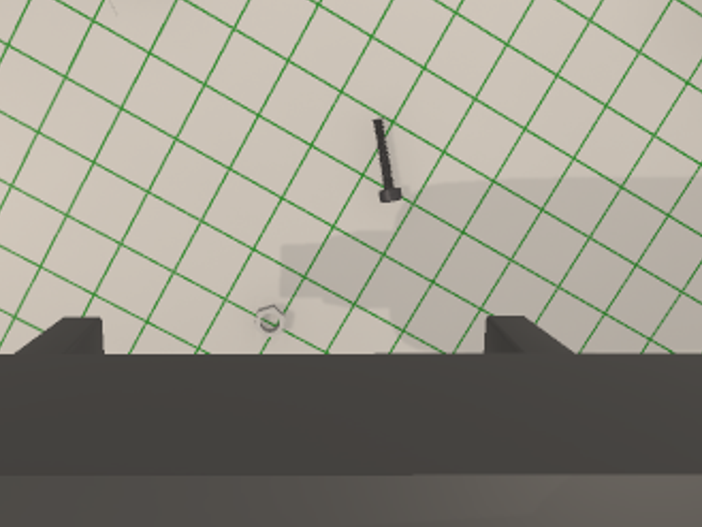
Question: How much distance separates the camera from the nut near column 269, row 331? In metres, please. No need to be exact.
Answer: 0.23

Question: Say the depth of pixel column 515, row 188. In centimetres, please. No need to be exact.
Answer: 24

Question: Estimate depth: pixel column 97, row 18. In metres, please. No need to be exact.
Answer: 0.21

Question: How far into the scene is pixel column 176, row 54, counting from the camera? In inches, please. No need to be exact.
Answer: 8

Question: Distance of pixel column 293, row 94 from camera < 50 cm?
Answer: yes

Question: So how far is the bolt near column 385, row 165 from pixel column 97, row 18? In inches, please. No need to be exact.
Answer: 4

